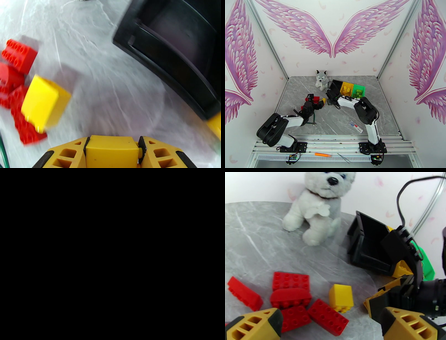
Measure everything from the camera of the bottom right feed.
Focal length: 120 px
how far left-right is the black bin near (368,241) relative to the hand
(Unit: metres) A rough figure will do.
0.13 metres to the right, more or less.

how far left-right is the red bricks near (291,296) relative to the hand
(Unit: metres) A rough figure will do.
0.06 metres to the left, more or less.

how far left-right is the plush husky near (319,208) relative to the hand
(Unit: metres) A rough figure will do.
0.03 metres to the left, more or less.

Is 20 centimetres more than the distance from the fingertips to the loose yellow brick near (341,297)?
Yep

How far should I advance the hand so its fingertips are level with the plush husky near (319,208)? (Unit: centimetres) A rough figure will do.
That'd be 18 centimetres.

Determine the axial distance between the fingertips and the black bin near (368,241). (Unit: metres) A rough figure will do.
0.31 metres.

